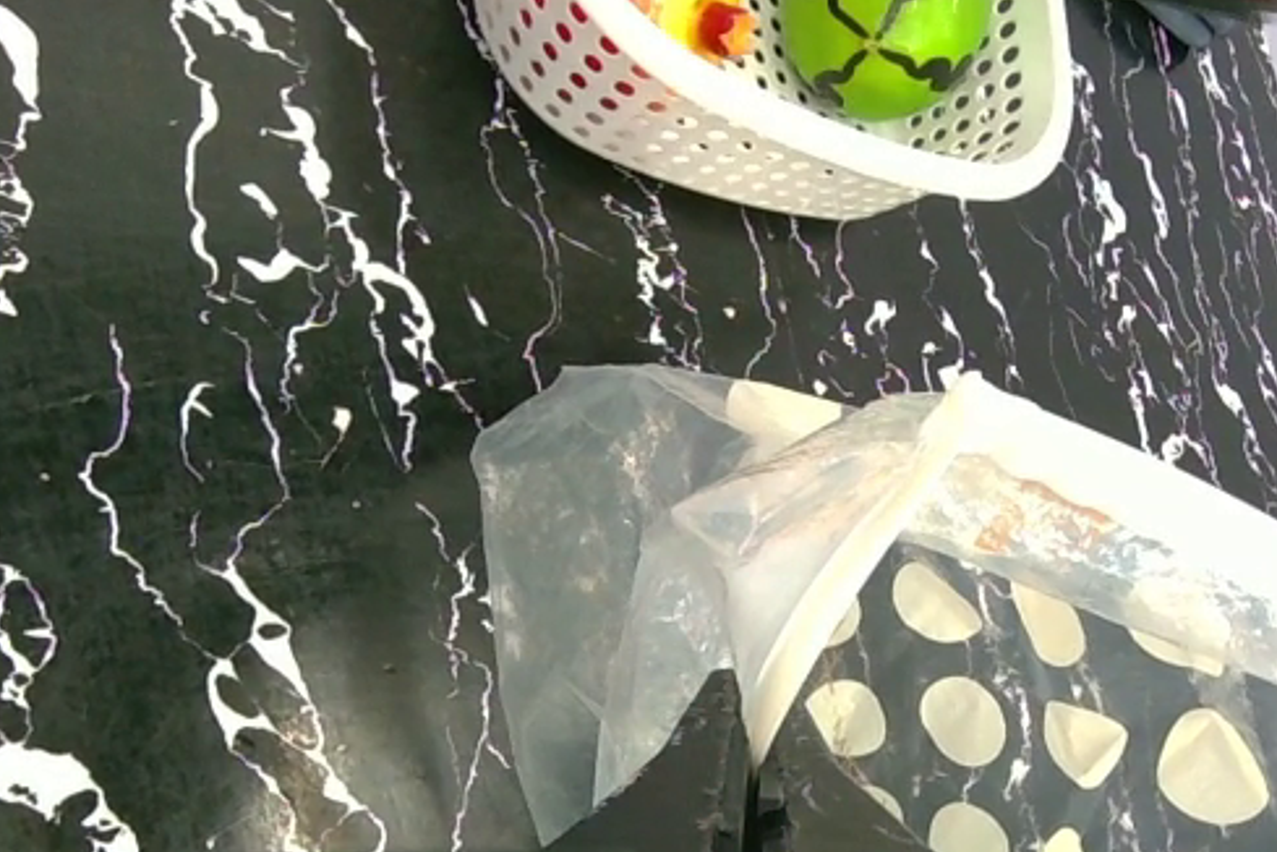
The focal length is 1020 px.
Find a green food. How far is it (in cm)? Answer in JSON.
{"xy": [883, 6], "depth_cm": 37.0}
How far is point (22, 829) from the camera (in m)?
0.240
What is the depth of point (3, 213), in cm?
25.8
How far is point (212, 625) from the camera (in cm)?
27.2
